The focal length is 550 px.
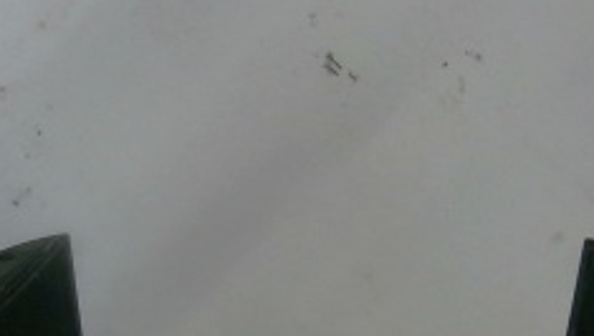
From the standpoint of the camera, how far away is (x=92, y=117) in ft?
0.74

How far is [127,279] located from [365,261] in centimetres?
10.2

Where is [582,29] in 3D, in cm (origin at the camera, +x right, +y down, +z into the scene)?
(11.8, -5.7, 24.0)

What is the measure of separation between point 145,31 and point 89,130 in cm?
4.6

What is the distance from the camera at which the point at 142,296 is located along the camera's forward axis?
229 mm

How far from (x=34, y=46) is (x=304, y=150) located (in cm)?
11.8

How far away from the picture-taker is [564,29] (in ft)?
0.79

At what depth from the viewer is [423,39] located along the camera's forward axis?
0.23 meters

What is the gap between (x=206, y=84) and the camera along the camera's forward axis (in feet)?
0.75

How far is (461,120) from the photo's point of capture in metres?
0.24

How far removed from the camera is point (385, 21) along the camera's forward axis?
23.3cm

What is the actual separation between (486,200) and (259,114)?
0.340 ft

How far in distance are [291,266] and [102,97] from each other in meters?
0.11

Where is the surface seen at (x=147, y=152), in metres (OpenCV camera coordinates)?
(-0.062, -0.006, 0.227)

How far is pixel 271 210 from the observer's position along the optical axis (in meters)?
0.23

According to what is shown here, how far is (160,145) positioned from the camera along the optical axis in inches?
8.94

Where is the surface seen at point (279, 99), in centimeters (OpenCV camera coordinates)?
(-0.8, -2.8, 23.1)

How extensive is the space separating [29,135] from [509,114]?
20.1 centimetres
